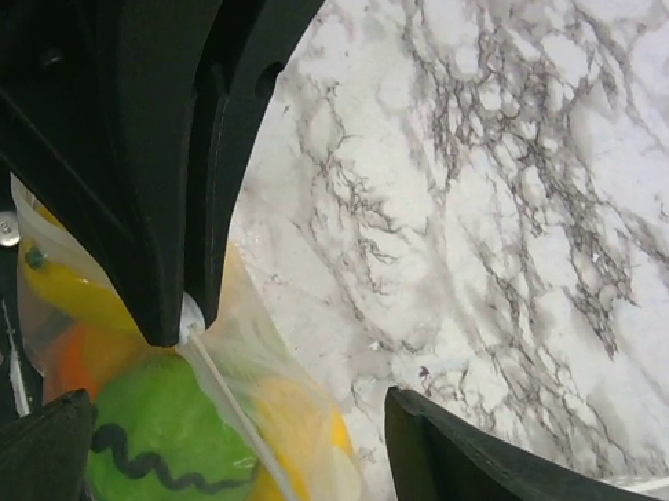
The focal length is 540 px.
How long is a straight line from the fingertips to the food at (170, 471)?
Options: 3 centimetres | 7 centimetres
7 centimetres

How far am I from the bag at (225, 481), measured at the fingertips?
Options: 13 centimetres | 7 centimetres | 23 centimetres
7 centimetres

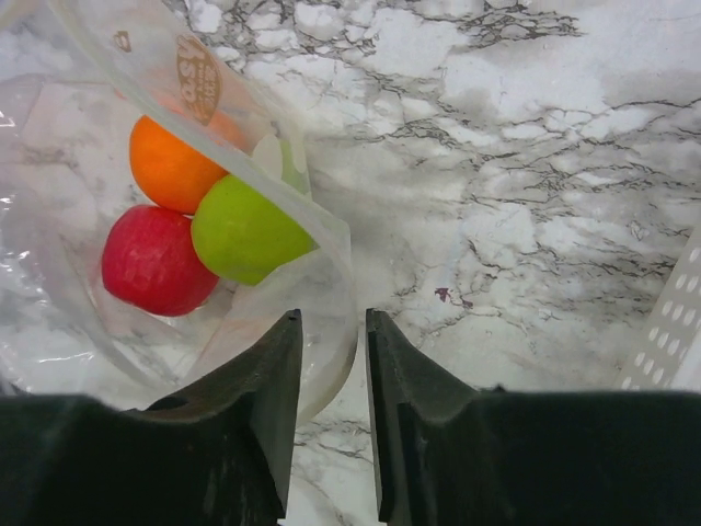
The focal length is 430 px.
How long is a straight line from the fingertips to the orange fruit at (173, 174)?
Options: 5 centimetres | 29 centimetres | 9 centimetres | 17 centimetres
17 centimetres

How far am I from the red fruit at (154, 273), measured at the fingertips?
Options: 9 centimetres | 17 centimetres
17 centimetres

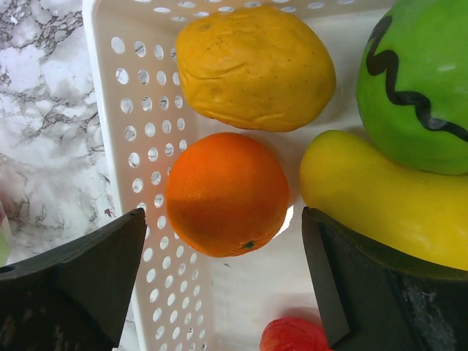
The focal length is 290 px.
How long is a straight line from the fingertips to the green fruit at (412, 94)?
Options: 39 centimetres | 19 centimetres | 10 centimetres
10 centimetres

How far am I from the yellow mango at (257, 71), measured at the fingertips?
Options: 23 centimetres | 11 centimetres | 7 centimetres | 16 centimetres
7 centimetres

